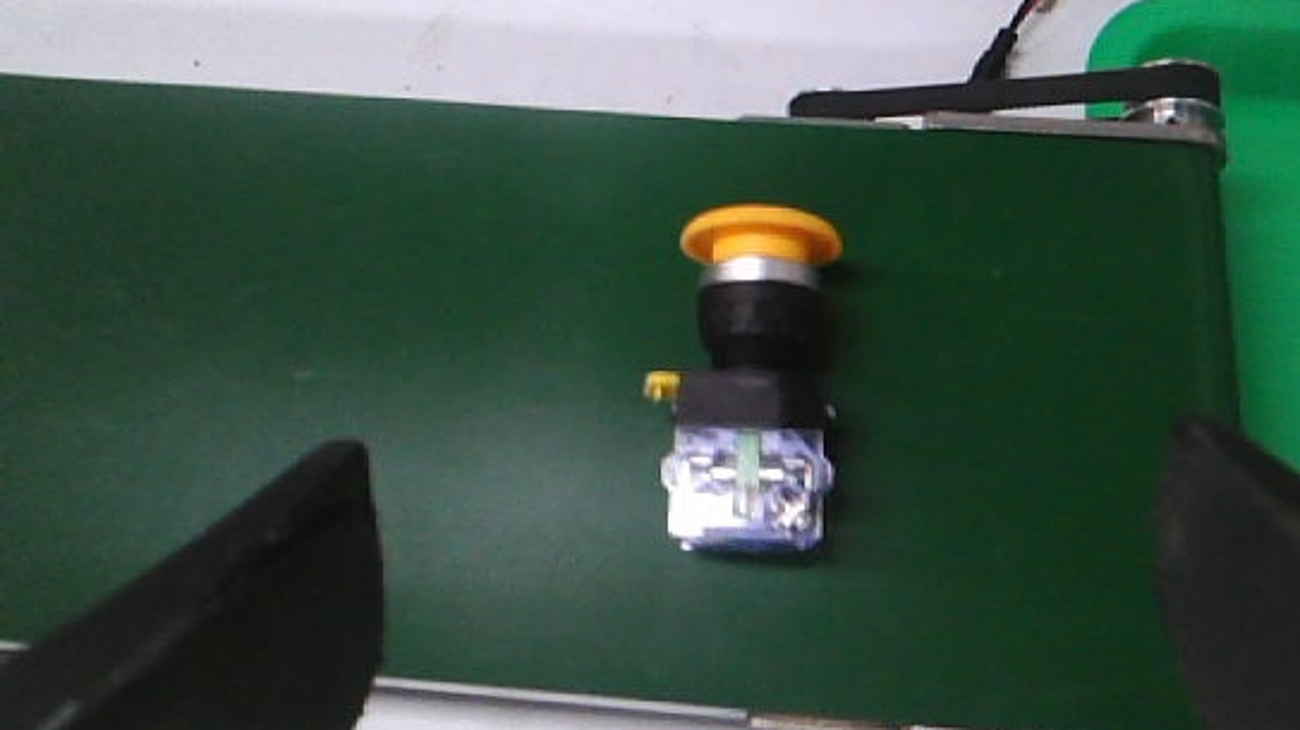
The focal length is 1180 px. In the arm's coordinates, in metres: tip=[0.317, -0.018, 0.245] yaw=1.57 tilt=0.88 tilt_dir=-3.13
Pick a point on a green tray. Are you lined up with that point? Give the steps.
Green tray: at (247, 278)
Where the gripper would land if lowered straight down: (797, 711)
Gap right in the image ≈ -0.136 m
Gap up in the image ≈ 0.102 m
Image right, in the arm's axes = (cos(yaw), sin(yaw)) = (cos(1.57), sin(1.57)) = (0.001, 1.000)
Image up, in the arm's axes = (-sin(yaw), cos(yaw)) = (-1.000, 0.001)
Move = gap right · image right + gap up · image up = -0.136 · (0.001, 1.000) + 0.102 · (-1.000, 0.001) = (-0.102, -0.136) m
New position = tip + move = (0.317, -0.018) + (-0.102, -0.136) = (0.215, -0.154) m
Length of the move = √((-0.102)² + (-0.136)²) = 0.170 m
Lined up (within 0.02 m)? 0.170 ≥ 0.02, so no
